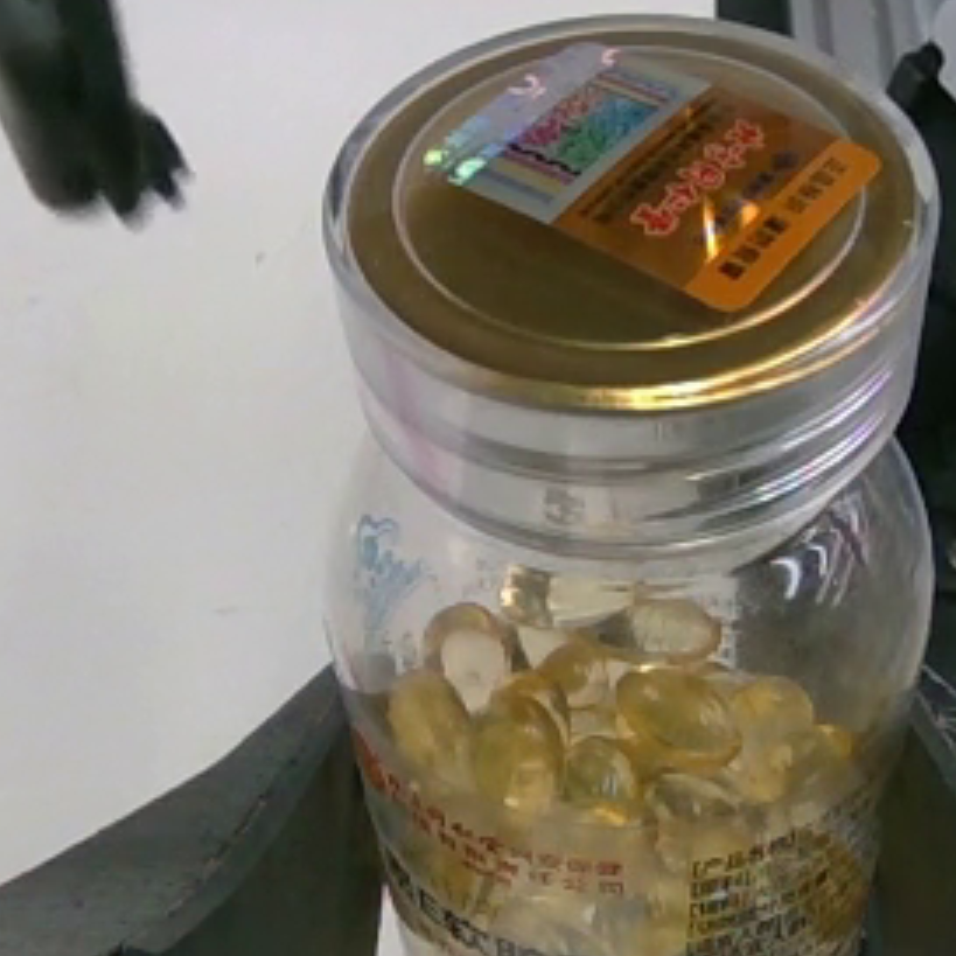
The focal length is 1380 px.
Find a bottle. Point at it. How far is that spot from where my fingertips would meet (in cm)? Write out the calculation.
Where the fingertips would meet: at (637, 687), depth ≈ 14.9 cm
Bottle: at (632, 246), depth ≈ 8.4 cm
Forward = object depth - fingertip depth = 8.4 - 14.9 = -6.5 cm
Right of the fingertips ≈ 0.0 cm
Down from the fingertips ≈ -3.4 cm
Total distance = √(forward² + right² + down²) = √((-6.5)² + 0.0² + (-3.4)²) = 7.3 cm
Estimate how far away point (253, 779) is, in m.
0.11
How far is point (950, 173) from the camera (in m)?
0.41
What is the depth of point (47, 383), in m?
0.48
